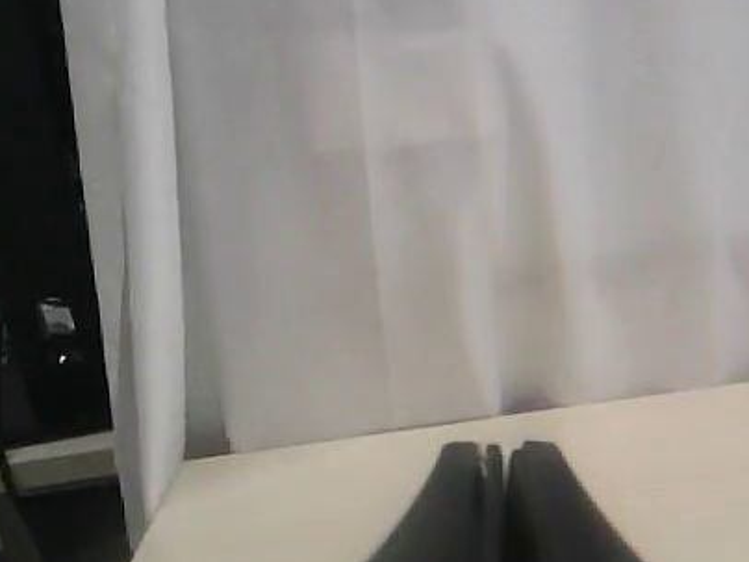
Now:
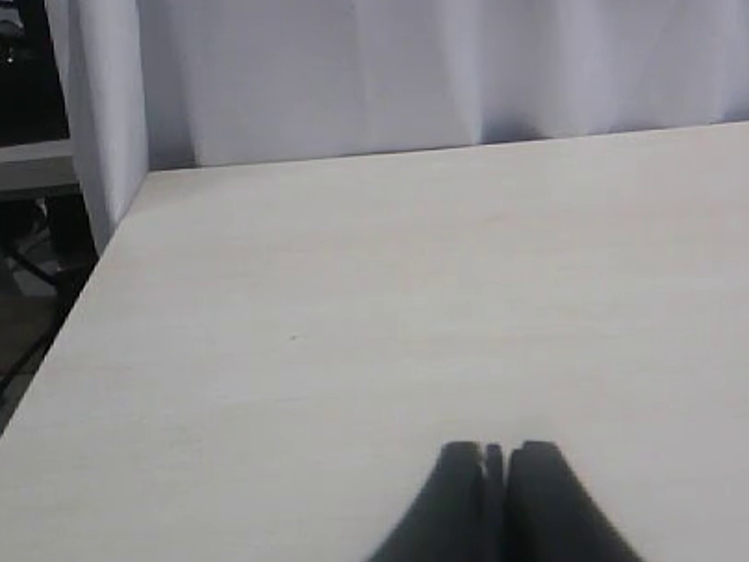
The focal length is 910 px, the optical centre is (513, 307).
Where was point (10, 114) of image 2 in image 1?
[56, 409]
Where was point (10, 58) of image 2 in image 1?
[61, 360]
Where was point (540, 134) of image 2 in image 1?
[556, 403]
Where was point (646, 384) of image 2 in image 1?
out of view
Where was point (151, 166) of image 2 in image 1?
[186, 455]
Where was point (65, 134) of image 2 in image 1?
[109, 427]
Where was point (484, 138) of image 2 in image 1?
[504, 409]
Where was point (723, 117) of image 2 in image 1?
[726, 379]
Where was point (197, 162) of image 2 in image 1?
[231, 449]
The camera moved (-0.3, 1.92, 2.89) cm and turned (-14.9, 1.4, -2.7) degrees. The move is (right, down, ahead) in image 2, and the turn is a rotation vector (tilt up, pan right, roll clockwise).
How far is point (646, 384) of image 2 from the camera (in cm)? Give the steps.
Same point in image 1: out of view, so can't triangulate
Depth ~ 43.3 cm
